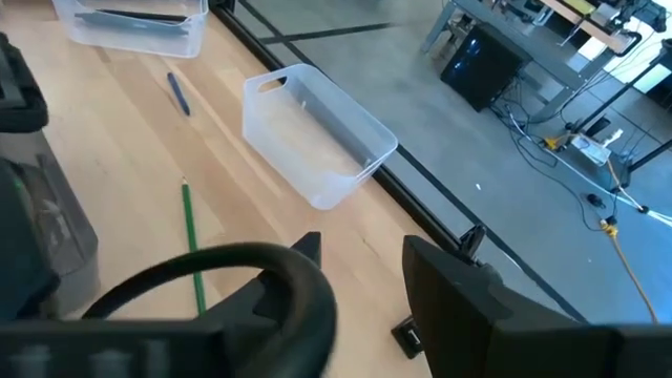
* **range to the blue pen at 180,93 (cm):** 49.3
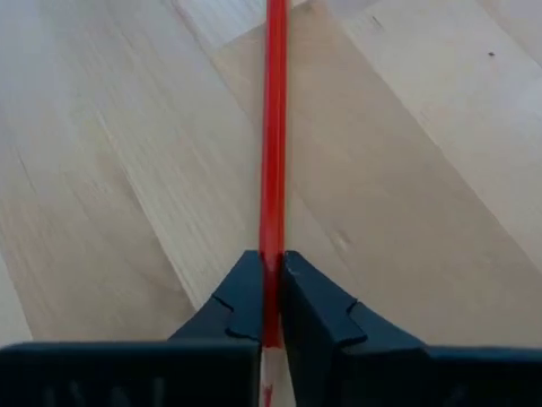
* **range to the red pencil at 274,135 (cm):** 9.7
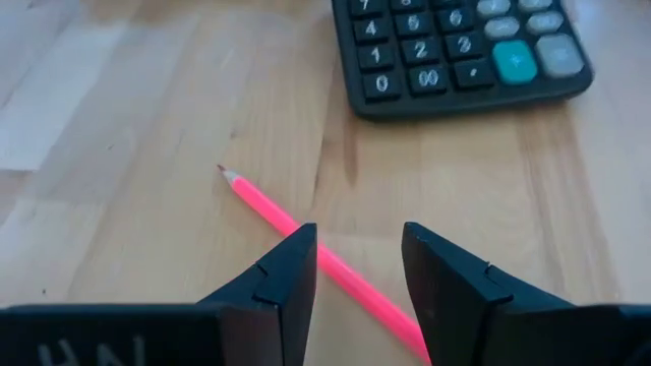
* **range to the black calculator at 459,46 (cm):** 16.0
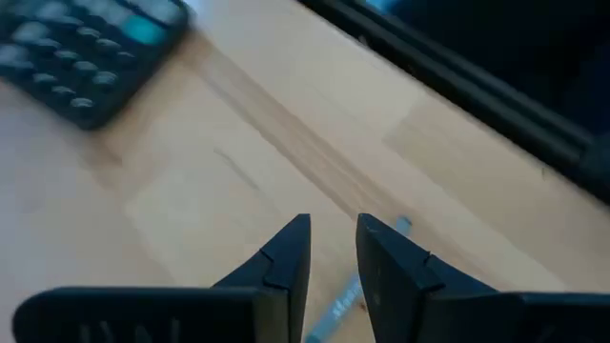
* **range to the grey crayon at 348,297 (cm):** 16.6
